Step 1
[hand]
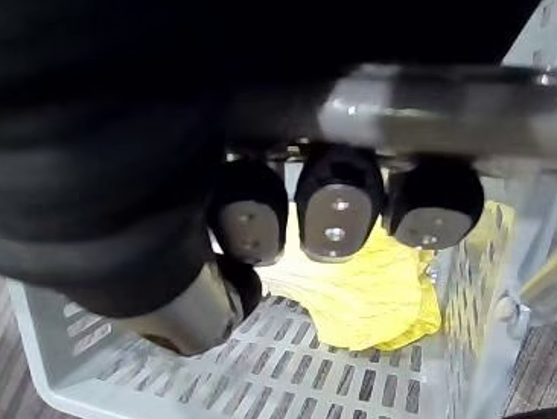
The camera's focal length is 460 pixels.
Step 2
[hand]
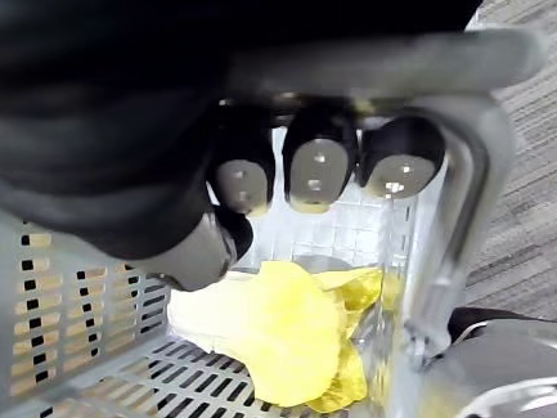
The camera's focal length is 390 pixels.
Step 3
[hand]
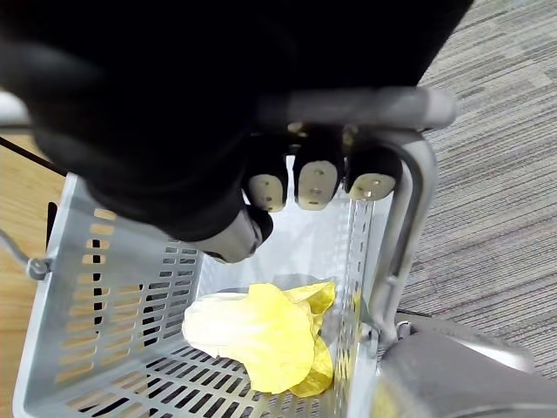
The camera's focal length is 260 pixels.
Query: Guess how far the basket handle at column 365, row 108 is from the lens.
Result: The depth is 0.059 metres.
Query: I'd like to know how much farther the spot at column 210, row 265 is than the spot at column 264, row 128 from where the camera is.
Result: Approximately 0.319 metres.
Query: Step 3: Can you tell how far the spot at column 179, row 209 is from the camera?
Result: The depth is 0.067 metres.
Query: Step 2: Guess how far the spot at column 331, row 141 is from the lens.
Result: Close to 0.077 metres.
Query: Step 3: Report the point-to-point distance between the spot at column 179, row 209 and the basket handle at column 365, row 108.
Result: Roughly 0.051 metres.
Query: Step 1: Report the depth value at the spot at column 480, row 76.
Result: The camera is 0.064 metres from the spot at column 480, row 76.
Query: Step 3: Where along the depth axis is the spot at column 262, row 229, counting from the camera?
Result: 0.109 metres.
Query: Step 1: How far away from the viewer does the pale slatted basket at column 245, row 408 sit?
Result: Roughly 0.287 metres.
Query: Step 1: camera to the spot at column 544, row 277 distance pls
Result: I'd say 0.110 metres.
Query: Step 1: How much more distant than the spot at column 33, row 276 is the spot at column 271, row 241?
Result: By about 0.033 metres.
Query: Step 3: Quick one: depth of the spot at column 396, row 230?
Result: I'd estimate 0.084 metres.
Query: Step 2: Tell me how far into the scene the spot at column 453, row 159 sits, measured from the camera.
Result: Depth: 0.078 metres.
